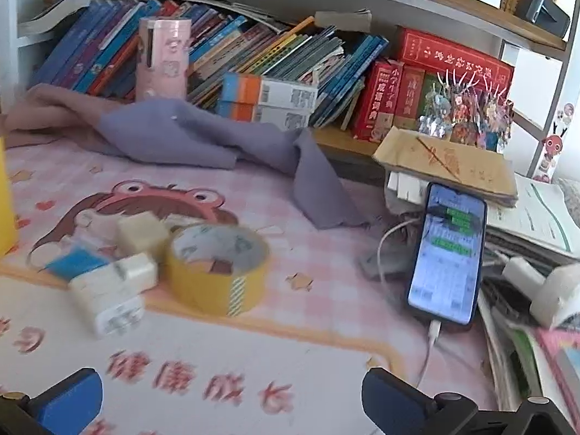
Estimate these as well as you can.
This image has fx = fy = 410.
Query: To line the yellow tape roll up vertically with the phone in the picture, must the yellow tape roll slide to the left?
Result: no
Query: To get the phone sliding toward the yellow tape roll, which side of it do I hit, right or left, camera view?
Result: right
